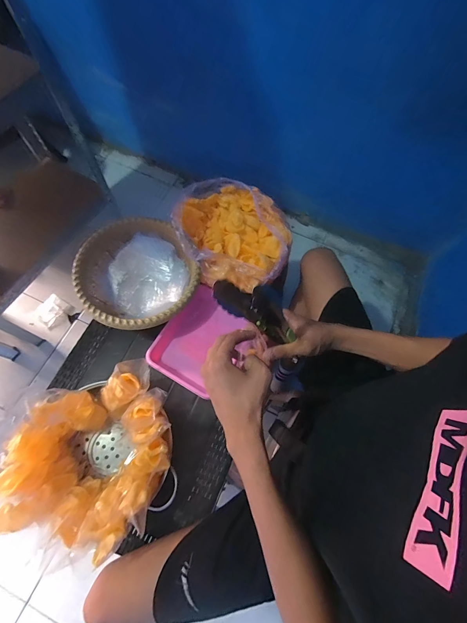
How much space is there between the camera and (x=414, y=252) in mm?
1415

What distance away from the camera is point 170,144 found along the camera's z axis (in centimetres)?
151.8

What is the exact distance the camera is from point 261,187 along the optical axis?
58.03 inches

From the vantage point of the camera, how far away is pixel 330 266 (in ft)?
2.271

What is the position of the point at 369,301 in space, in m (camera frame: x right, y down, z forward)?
(0.614, -0.047, 1.319)

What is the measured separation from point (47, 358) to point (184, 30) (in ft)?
4.202

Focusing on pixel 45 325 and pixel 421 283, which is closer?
pixel 45 325

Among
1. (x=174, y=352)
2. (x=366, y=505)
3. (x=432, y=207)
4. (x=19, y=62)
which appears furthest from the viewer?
(x=432, y=207)

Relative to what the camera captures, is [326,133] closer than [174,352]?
No

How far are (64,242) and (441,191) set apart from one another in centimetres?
154.0

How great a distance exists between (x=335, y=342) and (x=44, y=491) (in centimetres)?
55.7

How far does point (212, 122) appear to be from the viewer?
128.1cm

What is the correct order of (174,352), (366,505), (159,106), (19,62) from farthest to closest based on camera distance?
(159,106), (19,62), (174,352), (366,505)

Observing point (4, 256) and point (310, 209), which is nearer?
point (4, 256)

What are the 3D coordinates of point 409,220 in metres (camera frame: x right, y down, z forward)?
(0.781, -0.403, 1.297)

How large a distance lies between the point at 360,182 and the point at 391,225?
300 millimetres

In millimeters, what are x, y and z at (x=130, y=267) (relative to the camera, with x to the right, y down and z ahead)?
(-258, -109, 731)

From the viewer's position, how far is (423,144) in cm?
91.2

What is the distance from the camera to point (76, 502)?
1.662ft

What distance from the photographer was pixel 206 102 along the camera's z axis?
119.6cm

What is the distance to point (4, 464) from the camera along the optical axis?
1.658 ft

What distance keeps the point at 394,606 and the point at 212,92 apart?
1.414 meters

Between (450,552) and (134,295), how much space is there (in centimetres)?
66.9
